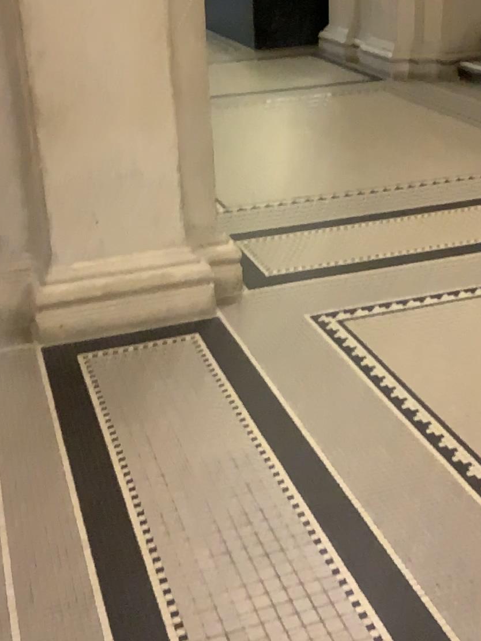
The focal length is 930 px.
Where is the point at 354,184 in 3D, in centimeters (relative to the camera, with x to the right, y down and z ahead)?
(61, -72, 488)

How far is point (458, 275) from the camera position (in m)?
3.93

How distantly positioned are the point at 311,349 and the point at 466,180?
1972mm

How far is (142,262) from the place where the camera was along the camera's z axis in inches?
143

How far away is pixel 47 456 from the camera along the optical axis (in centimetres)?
285

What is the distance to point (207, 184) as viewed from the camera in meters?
3.84

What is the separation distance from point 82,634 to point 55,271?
171 centimetres

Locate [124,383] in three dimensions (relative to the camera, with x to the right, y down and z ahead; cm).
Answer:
(-40, 22, 325)

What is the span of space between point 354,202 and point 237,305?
122cm

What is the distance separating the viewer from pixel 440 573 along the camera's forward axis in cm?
229

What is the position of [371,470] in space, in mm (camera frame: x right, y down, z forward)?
(379, 429, 2703)

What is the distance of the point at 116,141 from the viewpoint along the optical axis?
11.3ft

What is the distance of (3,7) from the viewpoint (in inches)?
128

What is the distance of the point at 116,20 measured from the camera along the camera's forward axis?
3.26 metres

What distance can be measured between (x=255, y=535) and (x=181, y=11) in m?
1.93

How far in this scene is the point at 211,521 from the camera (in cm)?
253
